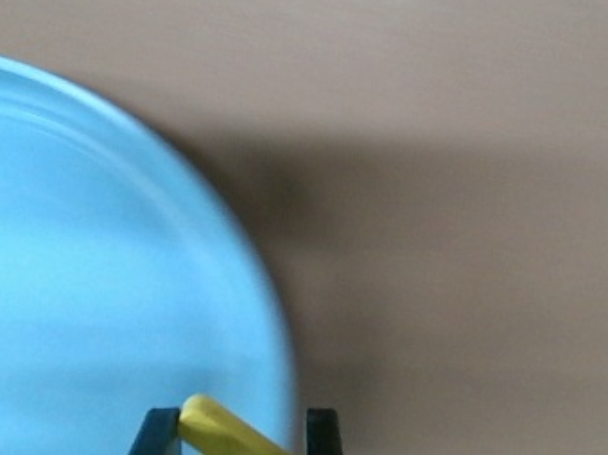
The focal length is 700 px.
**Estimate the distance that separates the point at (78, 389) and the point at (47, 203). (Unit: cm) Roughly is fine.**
6 cm

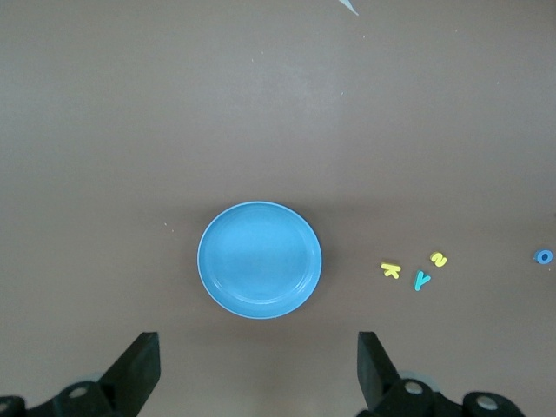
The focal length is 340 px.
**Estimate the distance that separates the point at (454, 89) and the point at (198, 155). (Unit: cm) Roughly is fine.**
40 cm

